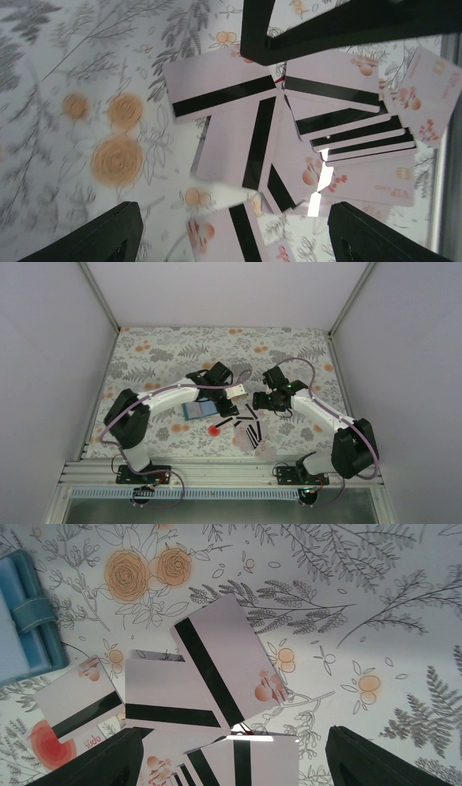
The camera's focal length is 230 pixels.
left/right shift for the credit cards at (218, 671) - 14mm left
gap fingertips the card holder at (49, 649) - 198mm
camera depth of the credit cards at (218, 671) - 172mm
